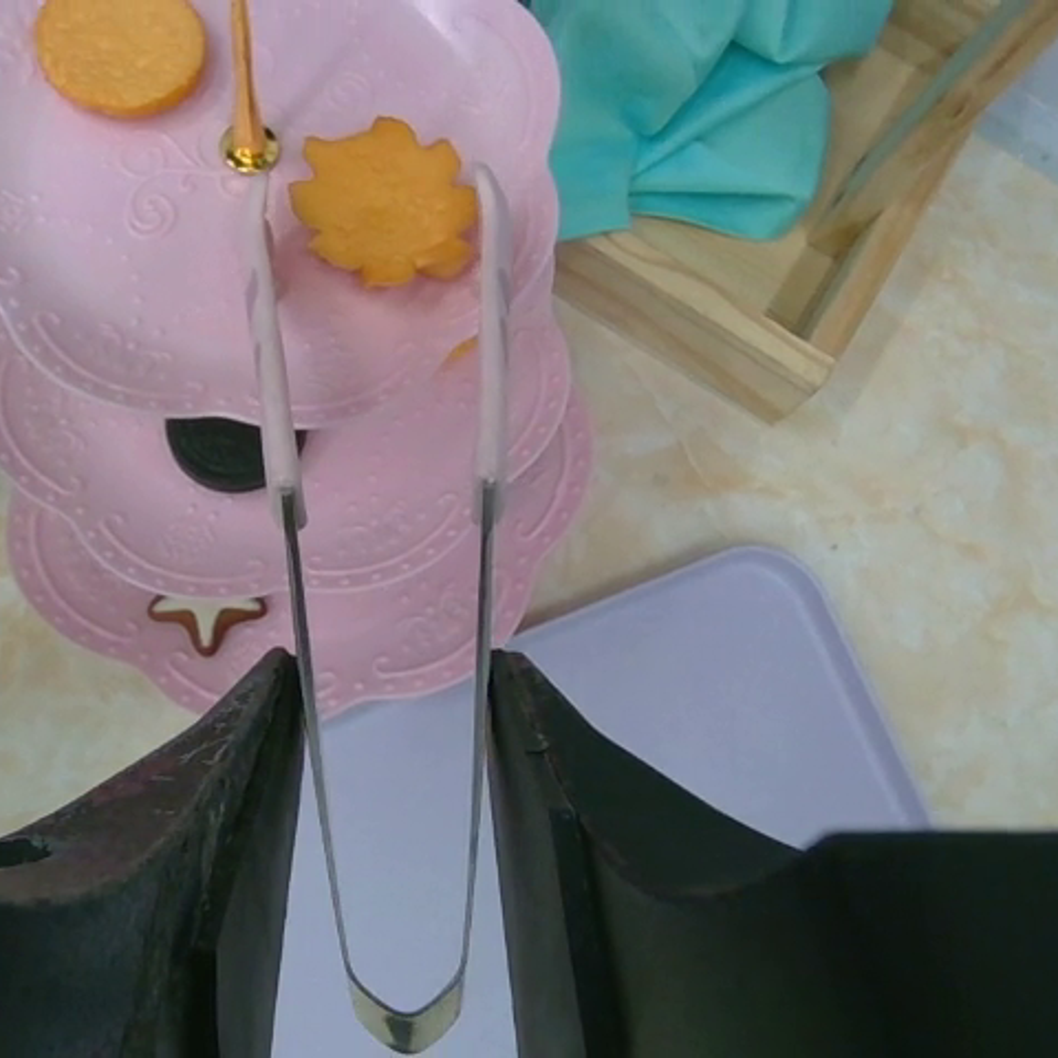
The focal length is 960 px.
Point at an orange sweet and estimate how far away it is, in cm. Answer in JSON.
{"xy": [117, 45], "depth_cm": 23.5}
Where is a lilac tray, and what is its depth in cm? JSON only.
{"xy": [702, 662], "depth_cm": 42.6}
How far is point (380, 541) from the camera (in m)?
0.309
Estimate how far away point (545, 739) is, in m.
0.102
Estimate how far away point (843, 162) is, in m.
0.475
